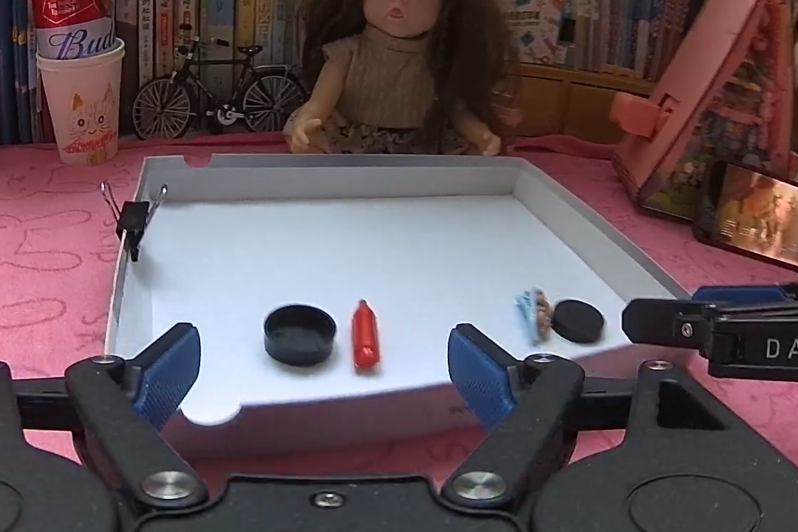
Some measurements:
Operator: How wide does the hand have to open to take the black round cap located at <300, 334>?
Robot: 33 mm
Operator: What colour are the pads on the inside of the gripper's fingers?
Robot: Dark blue
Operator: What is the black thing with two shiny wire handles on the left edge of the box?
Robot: It is a binder clip.
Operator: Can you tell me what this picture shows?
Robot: A robot gripper reaches toward a shallow white box holding a few small objects on a pink cloth, with a doll, a model bicycle and a row of books behind it.
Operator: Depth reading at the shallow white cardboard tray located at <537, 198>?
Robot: 398 mm
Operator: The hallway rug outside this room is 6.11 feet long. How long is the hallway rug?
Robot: The hallway rug is 6.11 feet long.
